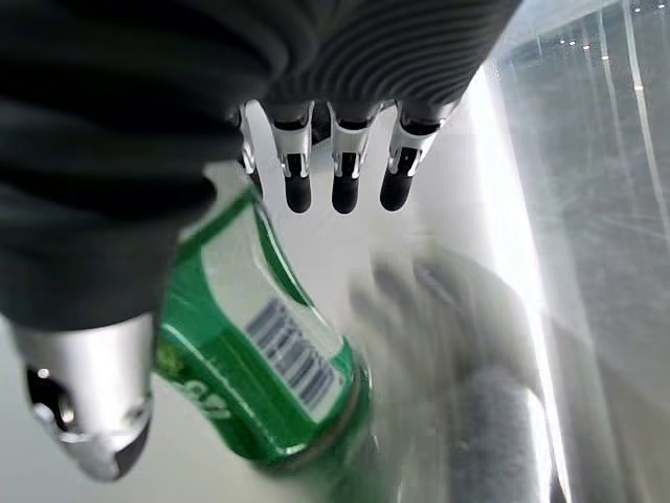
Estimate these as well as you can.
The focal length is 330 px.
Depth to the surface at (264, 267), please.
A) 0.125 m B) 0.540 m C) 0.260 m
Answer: A) 0.125 m
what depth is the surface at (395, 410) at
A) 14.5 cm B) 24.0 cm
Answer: B) 24.0 cm
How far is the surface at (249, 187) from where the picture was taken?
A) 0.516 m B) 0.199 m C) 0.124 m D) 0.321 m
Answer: C) 0.124 m
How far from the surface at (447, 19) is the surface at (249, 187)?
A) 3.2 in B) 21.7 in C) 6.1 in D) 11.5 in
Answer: A) 3.2 in
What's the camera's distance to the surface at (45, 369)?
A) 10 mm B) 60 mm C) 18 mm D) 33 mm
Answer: B) 60 mm
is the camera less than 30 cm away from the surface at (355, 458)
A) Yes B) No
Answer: A) Yes
